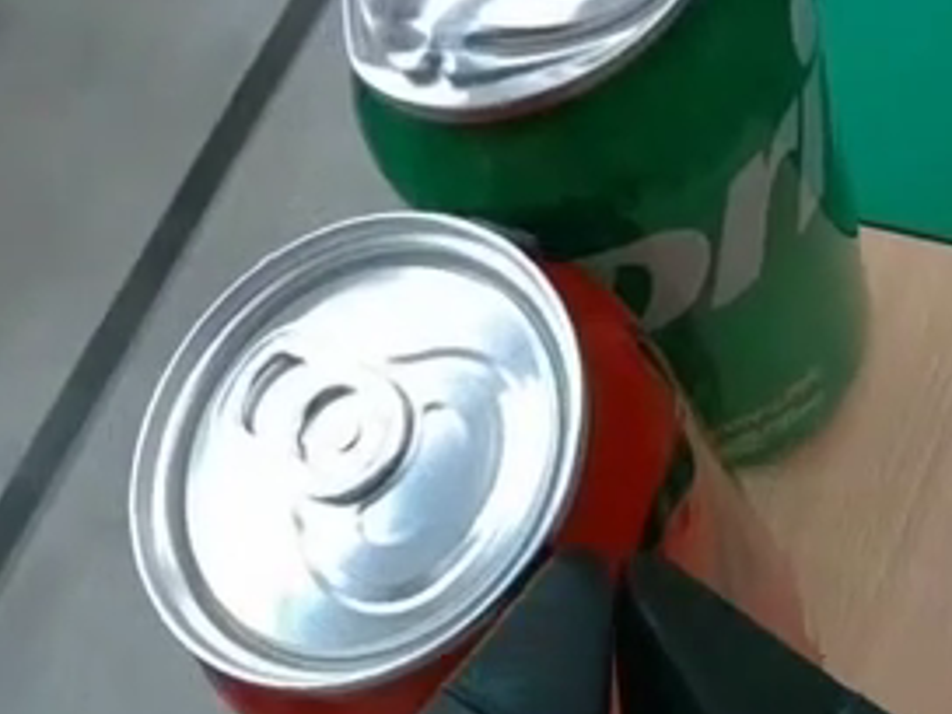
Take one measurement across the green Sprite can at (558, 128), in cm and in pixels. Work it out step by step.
Physical size: about 5.9 cm
Opposite edges: (378, 161), (822, 80)
Size in the image = sqrt((822 - 378)^2 + (161 - 80)^2) = 451 px
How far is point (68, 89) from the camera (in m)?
1.81
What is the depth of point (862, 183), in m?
0.29
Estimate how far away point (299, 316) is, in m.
0.12
